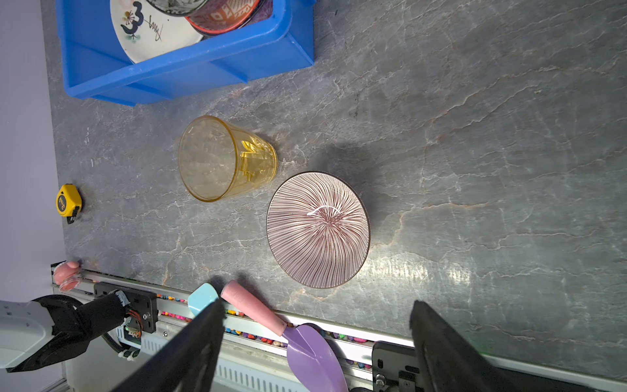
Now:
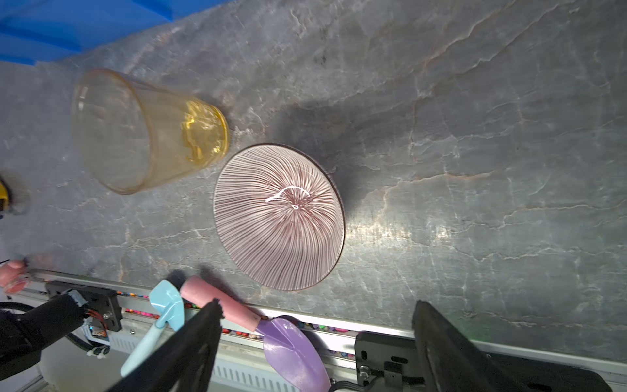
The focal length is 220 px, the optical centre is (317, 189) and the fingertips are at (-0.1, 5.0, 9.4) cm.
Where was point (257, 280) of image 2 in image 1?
[295, 279]
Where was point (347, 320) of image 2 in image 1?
[366, 330]
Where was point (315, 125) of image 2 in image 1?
[346, 161]
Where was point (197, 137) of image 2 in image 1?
[252, 164]
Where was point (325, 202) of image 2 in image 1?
[353, 220]
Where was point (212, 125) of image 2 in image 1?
[266, 156]
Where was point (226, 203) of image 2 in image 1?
[275, 215]
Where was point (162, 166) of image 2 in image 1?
[237, 183]
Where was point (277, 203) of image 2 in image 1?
[312, 219]
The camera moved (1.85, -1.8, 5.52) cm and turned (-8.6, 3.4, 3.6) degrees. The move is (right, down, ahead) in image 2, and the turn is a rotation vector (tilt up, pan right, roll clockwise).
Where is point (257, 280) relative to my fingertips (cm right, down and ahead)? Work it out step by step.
Same point in image 1: (295, 279)
Lens distortion: small
Corrected for the turn = (295, 279) rotated by (8.6, -3.4, -3.6) degrees = (288, 244)
Disparity in y = 244 - 280 = -36 px
Pixels from centre = 244 - 189 = 55 px
Depth = (focal length × move down - pixels from centre × move ahead) / disparity = (220 × (-1.8) - 55 × 5.52) / (-36) = (-396 - 303.6) / (-36) = -699.6 / (-36) = 19.4 cm
Right of the camera ≈ -5.2 cm
Down from the camera ≈ 7.5 cm
Offset = (right, down, depth) - fingertips = (-5.2, 7.5, 19.4) - (-0.1, 5.0, 9.4) = (-5.1, 2.5, 10.0) cm
Would the fingertips close on that exact spot? no
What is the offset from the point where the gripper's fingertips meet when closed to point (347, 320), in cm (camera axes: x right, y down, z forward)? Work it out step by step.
Same point in image 1: (366, 330)
Lens distortion: small
Corrected for the turn = (366, 330) rotated by (8.6, -3.4, -3.6) degrees = (356, 283)
Disparity in y = 283 - 320 = -37 px
Pixels from centre = 283 - 189 = 94 px
Depth = (focal length × move down - pixels from centre × move ahead) / disparity = (220 × (-1.8) - 94 × 5.52) / (-37) = (-396 - 518.88) / (-37) = -914.88 / (-37) = 24.7 cm
Right of the camera ≈ 3.5 cm
Down from the camera ≈ 13.9 cm
Offset = (right, down, depth) - fingertips = (3.5, 13.9, 24.7) - (-0.1, 5.0, 9.4) = (3.6, 8.9, 15.3) cm
Would the fingertips close on that exact spot? no
